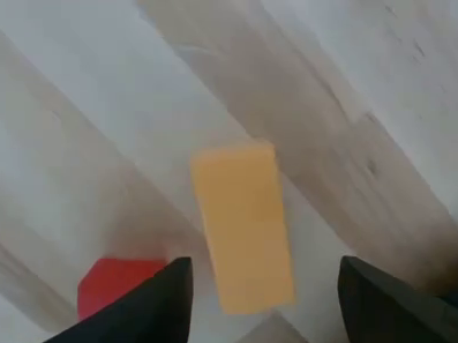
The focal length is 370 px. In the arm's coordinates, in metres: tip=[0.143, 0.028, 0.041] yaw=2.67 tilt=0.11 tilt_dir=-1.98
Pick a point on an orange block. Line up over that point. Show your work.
Orange block: pixel (235, 171)
Going straight down, the gripper lands at: (259, 240)
Gap right in the image ~ -0.009 m
Gap up in the image ~ 0.026 m
Image right, in the arm's axes = (cos(yaw), sin(yaw)) = (cos(2.67), sin(2.67)) = (-0.891, 0.454)
Image up, in the arm's axes = (-sin(yaw), cos(yaw)) = (-0.454, -0.891)
Move = gap right * image right + gap up * image up = -0.009 * (-0.891, 0.454) + 0.026 * (-0.454, -0.891) = (-0.004, -0.027) m
Target = tip + move = (0.143, 0.028) + (-0.004, -0.027) = (0.139, 0.001) m
Distance to move = sqrt((-0.004)**2 + (-0.027)**2) = 0.027 m
Lined up already (within 0.02 m)? 0.027 >= 0.02, so no
